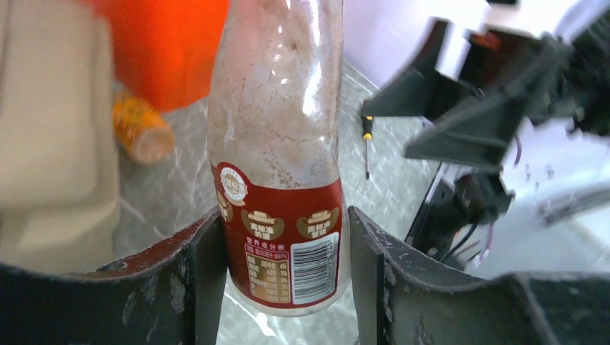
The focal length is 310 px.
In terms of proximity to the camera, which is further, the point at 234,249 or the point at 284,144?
the point at 234,249

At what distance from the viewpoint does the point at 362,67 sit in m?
0.831

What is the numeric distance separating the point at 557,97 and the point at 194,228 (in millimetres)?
310

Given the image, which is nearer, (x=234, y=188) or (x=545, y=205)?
(x=234, y=188)

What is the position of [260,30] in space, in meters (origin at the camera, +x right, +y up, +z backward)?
(-0.011, 0.037, -0.080)

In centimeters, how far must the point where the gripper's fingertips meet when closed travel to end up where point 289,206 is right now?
5.8

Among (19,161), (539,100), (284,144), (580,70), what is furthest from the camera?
(580,70)

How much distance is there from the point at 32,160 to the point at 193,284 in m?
0.191

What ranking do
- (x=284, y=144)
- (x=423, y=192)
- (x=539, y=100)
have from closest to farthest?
(x=284, y=144) < (x=539, y=100) < (x=423, y=192)

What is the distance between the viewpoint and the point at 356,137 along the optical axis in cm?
65.8

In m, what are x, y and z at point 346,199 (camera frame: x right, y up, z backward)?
(0.076, -0.045, -0.563)

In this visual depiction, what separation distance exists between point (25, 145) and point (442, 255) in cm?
59.7

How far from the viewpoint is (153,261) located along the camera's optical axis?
0.079m

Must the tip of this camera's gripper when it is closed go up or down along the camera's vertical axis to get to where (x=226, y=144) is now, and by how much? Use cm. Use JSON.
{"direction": "up", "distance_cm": 2.6}

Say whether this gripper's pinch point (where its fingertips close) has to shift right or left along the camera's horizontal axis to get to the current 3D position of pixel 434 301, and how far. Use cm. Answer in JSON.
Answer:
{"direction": "right", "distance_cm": 2.6}

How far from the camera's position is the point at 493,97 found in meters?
0.229

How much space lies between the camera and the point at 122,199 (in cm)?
41.7

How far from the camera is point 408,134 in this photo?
734mm

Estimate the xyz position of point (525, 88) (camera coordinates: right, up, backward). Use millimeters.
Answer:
(162, 63, -225)

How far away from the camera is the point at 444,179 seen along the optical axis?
0.690m

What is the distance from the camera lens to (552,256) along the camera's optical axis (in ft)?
2.313

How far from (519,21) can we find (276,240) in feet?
2.372

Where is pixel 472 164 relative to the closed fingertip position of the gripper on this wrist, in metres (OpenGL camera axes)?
(0.144, 0.025, -0.103)

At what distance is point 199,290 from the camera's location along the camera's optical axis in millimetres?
89

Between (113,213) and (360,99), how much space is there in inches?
23.79

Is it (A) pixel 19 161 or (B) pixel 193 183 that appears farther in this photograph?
(B) pixel 193 183

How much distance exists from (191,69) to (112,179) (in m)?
0.274
